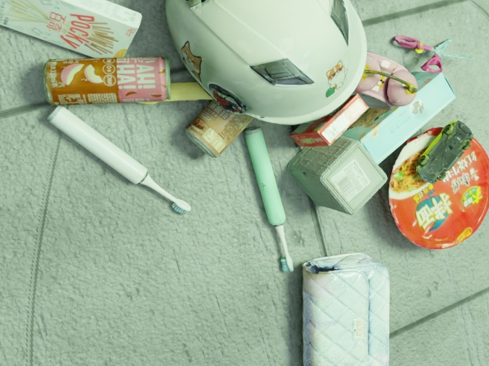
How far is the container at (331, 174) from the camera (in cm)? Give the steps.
Opposite edges: (302, 147), (361, 207)
True size across the line of sight ≈ 12.1 cm
Apparent size = sqrt((361 - 302)^2 + (207 - 147)^2) = 84 px
Focal length ≈ 630 px
Depth = focal length * true size / apparent size = 630 * 12.1 / 84 = 90.8 cm
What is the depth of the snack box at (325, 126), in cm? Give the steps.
Opposite edges: (299, 146), (367, 104)
True size across the line of sight ≈ 11.1 cm
Apparent size = sqrt((367 - 299)^2 + (146 - 104)^2) = 80 px
Depth = focal length * true size / apparent size = 630 * 11.1 / 80 = 87.4 cm
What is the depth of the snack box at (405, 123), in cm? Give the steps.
Opposite edges: (364, 147), (445, 76)
True size across the line of sight ≈ 16.4 cm
Apparent size = sqrt((445 - 364)^2 + (147 - 76)^2) = 108 px
Depth = focal length * true size / apparent size = 630 * 16.4 / 108 = 95.7 cm
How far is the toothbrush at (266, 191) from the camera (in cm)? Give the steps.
Opposite edges: (251, 128), (291, 271)
True size across the line of sight ≈ 21.6 cm
Apparent size = sqrt((291 - 251)^2 + (271 - 128)^2) = 148 px
Depth = focal length * true size / apparent size = 630 * 21.6 / 148 = 91.9 cm
